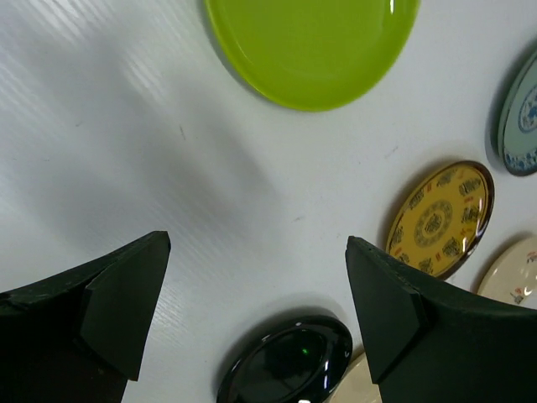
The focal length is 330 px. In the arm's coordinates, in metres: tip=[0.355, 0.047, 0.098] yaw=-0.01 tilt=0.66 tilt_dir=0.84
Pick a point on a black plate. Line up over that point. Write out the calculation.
Black plate: pixel (295, 363)
Spot straight below the gripper: (200, 183)
Gap right in the picture: about 0.082 m
Gap up in the picture: about -0.204 m
Picture right, in the arm's axes = (cos(yaw), sin(yaw)) = (cos(-0.01), sin(-0.01)) = (1.000, -0.010)
Picture up, in the arm's axes = (-sin(yaw), cos(yaw)) = (0.010, 1.000)
Move = gap right * picture right + gap up * picture up = 0.082 * (1.000, -0.010) + (-0.204) * (0.010, 1.000) = (0.080, -0.205) m
New position = tip + move = (0.355, 0.047) + (0.080, -0.205) = (0.435, -0.158) m
Length of the move = sqrt(0.080^2 + (-0.205)^2) = 0.220 m
Lined up to begin with (within 0.02 m)? 0.220 >= 0.02, so no
